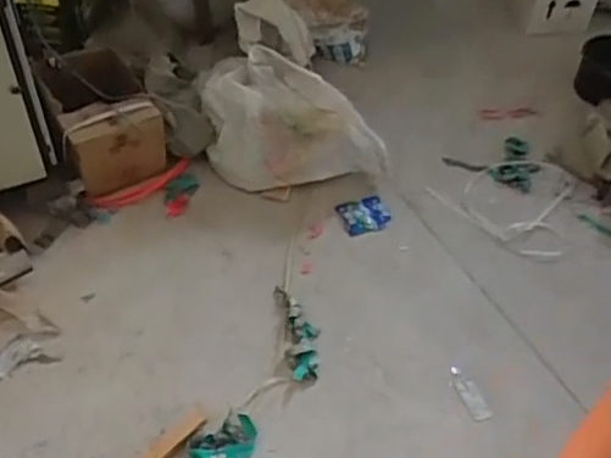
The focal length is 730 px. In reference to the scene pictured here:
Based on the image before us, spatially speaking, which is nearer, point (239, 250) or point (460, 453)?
point (460, 453)

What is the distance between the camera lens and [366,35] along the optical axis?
2.279 meters

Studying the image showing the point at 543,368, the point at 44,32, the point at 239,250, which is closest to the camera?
the point at 543,368

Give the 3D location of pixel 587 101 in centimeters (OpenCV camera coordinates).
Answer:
(79.8, -36.2, 212.3)

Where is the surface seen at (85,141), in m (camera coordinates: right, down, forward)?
(-0.572, -0.227, 1.871)

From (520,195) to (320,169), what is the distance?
0.550m

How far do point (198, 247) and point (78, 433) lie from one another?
56.5 cm

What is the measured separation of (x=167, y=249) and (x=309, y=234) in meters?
0.378

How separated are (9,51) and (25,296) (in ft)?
1.940

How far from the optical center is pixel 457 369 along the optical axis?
166.2cm

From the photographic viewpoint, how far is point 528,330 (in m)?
1.748

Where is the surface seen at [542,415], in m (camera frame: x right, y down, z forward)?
(0.511, 0.405, 1.617)

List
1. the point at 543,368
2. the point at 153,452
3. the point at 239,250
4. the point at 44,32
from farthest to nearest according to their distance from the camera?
the point at 44,32, the point at 239,250, the point at 543,368, the point at 153,452

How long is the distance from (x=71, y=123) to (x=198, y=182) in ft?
1.273

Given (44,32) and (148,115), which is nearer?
(148,115)

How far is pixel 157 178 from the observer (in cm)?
204.0

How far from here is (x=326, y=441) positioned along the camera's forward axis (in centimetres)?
154.1

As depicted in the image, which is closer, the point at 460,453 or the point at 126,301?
the point at 460,453

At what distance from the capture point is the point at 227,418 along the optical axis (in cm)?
156.0

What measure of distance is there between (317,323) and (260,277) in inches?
7.35

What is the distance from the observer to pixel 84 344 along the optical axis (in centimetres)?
168.2

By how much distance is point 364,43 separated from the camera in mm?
2285

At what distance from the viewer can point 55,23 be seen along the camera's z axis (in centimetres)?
215.8
